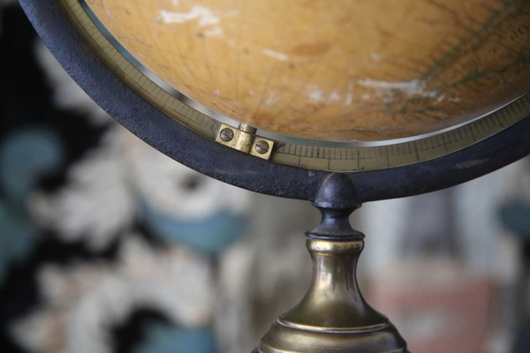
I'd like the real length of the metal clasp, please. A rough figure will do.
2 cm
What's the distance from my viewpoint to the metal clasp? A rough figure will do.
40 cm
